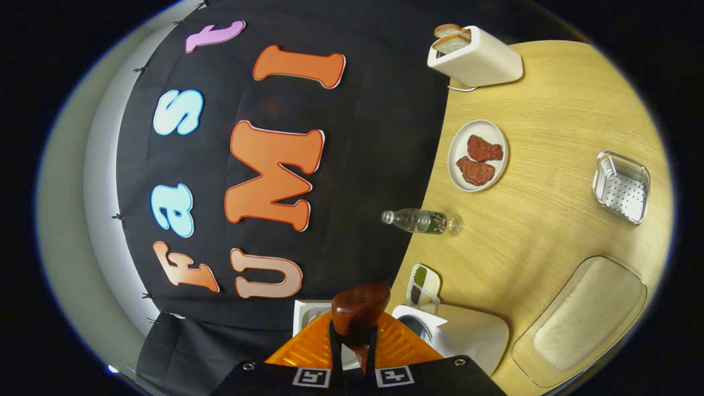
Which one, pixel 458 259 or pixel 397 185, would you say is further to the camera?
pixel 397 185

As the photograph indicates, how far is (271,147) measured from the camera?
61.9 centimetres

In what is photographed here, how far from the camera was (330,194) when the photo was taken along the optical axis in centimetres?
70.5

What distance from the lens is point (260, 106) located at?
1.875 ft

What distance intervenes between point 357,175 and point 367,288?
0.611 m

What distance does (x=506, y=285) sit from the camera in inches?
12.28

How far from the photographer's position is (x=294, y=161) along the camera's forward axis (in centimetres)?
64.9

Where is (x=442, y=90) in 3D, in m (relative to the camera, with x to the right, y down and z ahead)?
(0.328, -0.456, 0.644)

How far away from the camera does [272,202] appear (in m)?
0.676

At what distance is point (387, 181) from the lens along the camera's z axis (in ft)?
2.377

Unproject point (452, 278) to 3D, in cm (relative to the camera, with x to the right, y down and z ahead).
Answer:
(27.0, 23.9, 48.9)

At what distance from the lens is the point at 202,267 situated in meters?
0.700

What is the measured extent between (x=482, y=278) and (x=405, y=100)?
0.643m

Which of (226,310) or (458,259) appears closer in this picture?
(458,259)

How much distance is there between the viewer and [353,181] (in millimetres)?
705

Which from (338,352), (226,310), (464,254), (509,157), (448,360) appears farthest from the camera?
(226,310)

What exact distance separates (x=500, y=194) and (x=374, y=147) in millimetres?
423

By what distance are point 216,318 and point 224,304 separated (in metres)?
0.142

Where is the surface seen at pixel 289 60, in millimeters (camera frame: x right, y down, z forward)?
(-199, -511, 533)

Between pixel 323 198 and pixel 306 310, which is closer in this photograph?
pixel 306 310

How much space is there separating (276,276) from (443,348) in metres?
0.716

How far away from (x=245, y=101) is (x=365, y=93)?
38.6cm

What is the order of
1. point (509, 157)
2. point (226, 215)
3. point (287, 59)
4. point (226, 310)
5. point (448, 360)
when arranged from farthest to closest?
point (226, 310) > point (226, 215) > point (287, 59) > point (509, 157) > point (448, 360)
